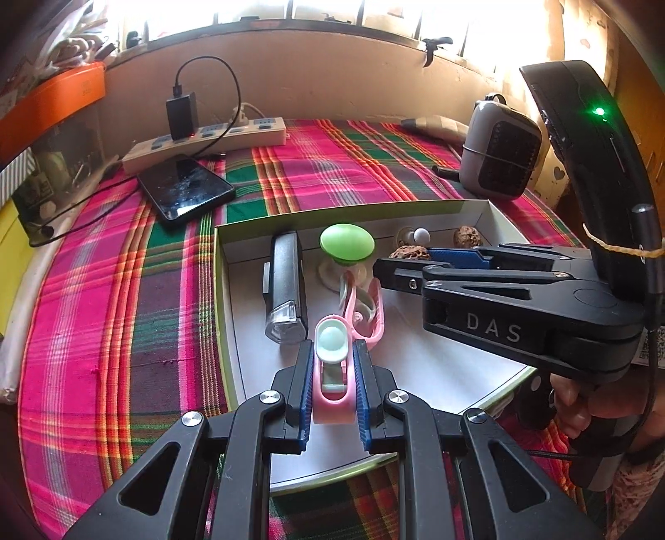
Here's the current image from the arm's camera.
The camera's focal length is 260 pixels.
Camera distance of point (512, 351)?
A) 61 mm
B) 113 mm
A
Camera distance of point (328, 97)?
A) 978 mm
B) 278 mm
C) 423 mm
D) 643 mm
C
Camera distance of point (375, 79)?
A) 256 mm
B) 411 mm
B
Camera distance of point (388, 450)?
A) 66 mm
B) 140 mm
A
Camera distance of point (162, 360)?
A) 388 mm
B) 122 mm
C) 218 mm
B
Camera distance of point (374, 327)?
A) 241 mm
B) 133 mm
B
